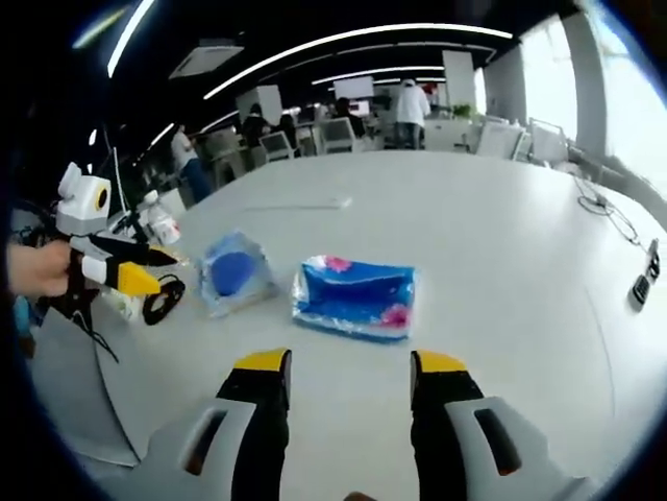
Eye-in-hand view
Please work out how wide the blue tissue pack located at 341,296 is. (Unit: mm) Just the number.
133
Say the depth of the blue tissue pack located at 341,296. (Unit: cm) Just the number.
24.4
